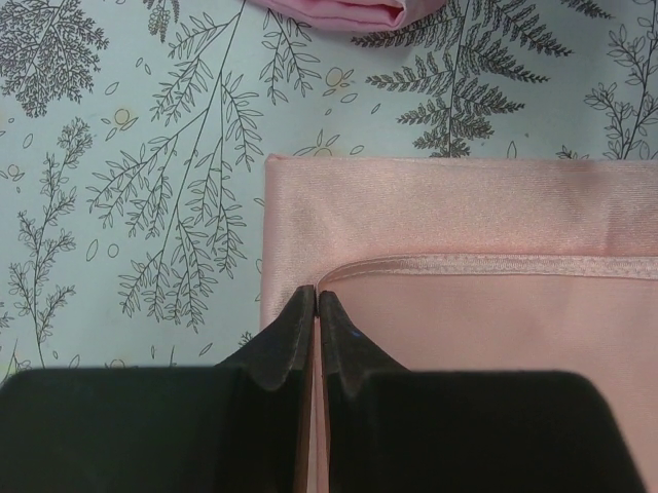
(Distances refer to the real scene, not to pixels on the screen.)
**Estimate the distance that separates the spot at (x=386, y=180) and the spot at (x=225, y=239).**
about 7.4 centimeters

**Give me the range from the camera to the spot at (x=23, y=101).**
about 19.3 centimeters

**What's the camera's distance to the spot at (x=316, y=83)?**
about 16.8 centimeters

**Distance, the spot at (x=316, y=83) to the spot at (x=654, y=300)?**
about 15.5 centimeters

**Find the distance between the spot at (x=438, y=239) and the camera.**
about 15.9 centimeters

